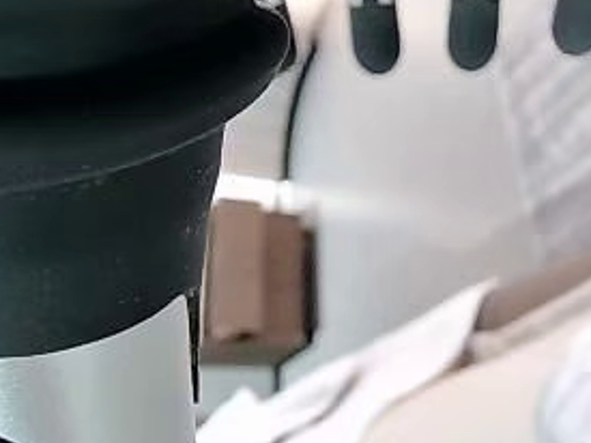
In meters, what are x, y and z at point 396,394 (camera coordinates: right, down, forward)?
(0.122, 0.205, 0.788)

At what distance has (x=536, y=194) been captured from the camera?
3.692ft

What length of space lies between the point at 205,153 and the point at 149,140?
12 mm

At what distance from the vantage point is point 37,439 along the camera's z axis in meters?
0.07

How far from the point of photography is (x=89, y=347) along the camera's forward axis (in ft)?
0.21

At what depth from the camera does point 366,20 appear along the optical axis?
6.09 inches

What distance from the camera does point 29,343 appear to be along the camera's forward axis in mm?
63

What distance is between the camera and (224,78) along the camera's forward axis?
6.5 cm

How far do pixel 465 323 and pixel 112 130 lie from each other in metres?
0.84

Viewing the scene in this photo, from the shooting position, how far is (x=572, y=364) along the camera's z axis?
0.42 metres

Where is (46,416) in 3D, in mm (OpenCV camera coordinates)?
(-23, 18, 66)

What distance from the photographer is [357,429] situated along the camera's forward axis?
0.76 metres

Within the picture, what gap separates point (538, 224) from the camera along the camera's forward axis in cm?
111.0

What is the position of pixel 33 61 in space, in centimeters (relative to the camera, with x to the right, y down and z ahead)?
(-2.0, -1.2, 5.5)
